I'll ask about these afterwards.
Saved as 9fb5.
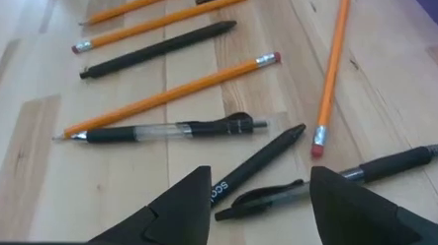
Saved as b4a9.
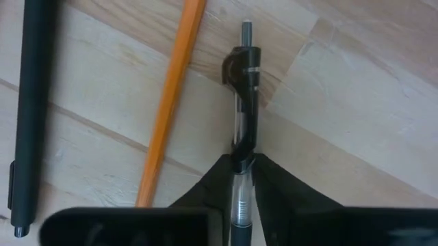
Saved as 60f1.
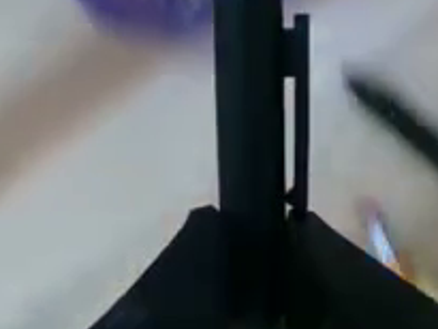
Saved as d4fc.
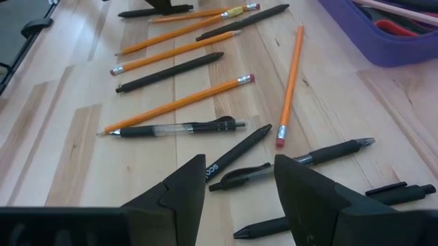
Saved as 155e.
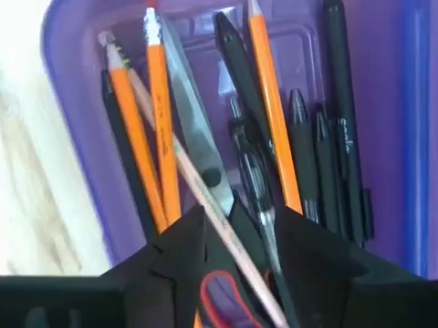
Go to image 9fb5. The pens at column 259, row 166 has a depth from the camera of 8 in.
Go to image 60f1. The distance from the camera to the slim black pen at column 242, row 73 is 4 in.
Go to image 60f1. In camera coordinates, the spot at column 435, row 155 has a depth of 9 in.
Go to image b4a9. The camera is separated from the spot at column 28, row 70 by 3 in.
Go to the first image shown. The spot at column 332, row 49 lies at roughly 9 in from the camera.
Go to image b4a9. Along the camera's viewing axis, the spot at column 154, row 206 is 4 in out.
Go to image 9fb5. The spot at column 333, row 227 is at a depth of 3 in.
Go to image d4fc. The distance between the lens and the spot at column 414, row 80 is 8 in.
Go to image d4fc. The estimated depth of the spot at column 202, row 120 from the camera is 9 in.
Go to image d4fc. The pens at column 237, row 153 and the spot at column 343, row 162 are 3 in apart.
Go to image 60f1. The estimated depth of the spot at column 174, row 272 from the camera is 3 in.
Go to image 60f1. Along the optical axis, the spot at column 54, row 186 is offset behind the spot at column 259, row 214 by 6 in.
